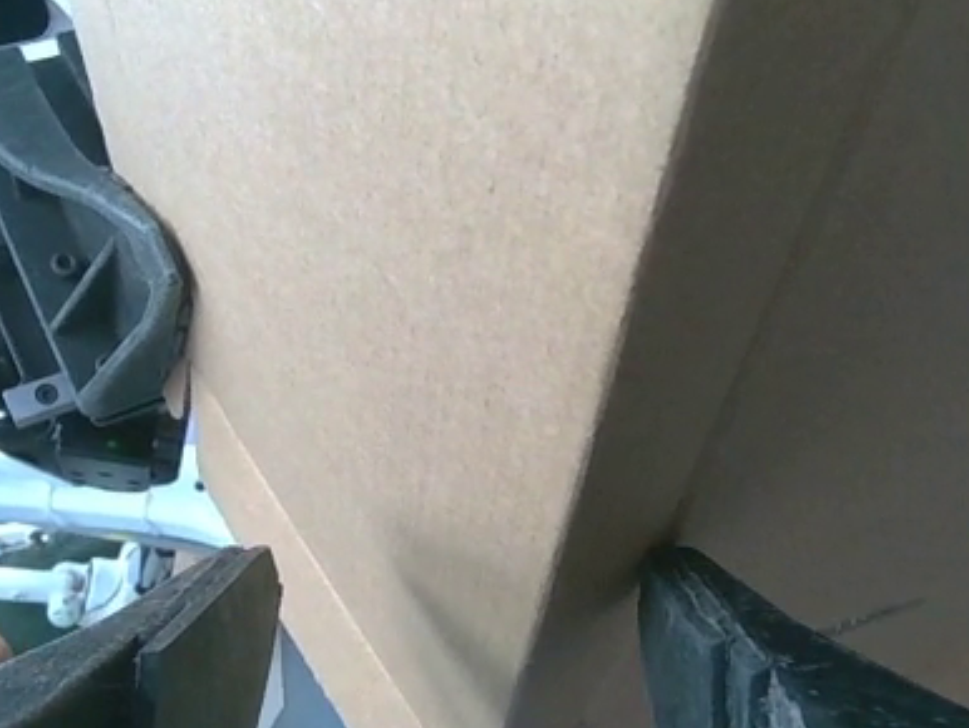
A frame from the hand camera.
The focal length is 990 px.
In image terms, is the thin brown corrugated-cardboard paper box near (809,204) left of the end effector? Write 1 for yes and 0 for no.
0

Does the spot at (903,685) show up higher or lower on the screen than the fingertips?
lower

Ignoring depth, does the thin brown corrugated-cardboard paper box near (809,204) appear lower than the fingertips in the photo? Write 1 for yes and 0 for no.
0

